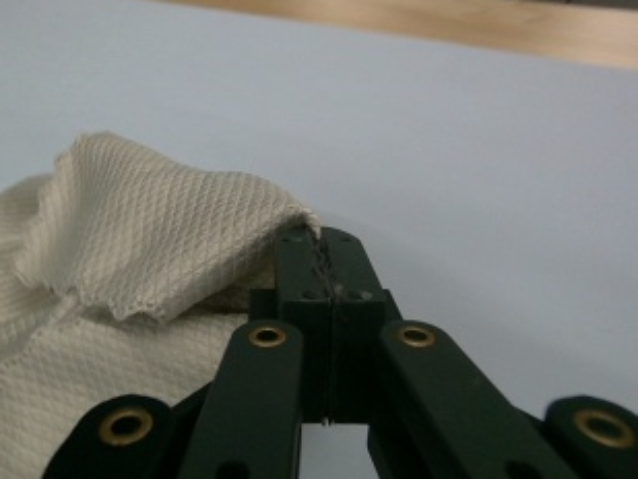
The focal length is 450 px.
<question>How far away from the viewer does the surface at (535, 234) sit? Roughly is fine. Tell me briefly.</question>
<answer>Approximately 180 millimetres.</answer>
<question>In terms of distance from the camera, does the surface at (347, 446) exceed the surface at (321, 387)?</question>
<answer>yes</answer>
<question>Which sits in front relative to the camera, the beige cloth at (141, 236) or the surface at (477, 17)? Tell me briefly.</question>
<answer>The beige cloth at (141, 236), I think.</answer>
